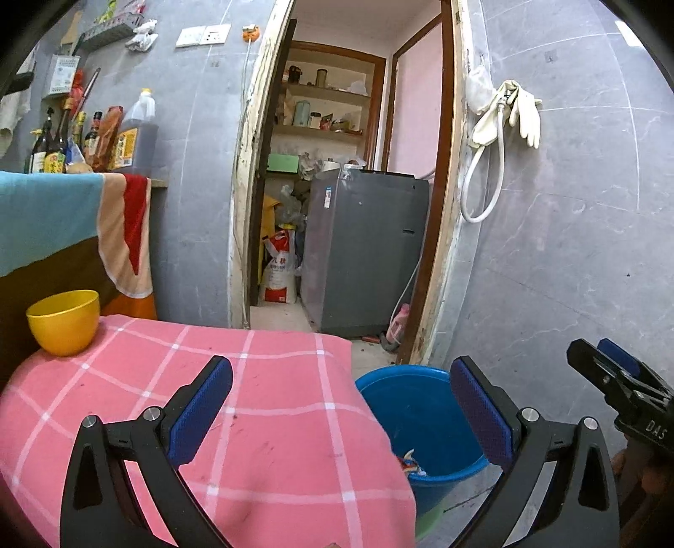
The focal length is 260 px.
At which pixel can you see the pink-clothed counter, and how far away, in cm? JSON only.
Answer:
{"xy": [269, 421], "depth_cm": 22.3}

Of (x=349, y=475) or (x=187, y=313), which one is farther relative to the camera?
(x=187, y=313)

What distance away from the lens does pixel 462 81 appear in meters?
0.670

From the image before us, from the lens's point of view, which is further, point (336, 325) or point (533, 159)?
point (336, 325)

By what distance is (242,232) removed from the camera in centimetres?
70.1

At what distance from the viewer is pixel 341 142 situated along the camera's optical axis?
1.889 m

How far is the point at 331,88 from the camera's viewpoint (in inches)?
63.31

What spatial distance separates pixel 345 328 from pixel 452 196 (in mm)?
815

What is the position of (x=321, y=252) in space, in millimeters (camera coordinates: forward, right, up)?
(1264, -84, 156)

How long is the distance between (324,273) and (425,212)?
23.48 inches

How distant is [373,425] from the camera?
0.790ft

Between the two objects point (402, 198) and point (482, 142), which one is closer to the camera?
point (482, 142)

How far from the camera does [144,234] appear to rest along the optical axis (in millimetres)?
475

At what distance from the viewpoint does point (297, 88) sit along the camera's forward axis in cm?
157.0

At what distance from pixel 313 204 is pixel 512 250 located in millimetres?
1059

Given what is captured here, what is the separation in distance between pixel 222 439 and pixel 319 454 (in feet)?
0.297

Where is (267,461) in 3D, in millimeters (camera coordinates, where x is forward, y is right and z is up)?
(175, -60, -150)

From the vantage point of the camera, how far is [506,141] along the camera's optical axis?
26.43 inches
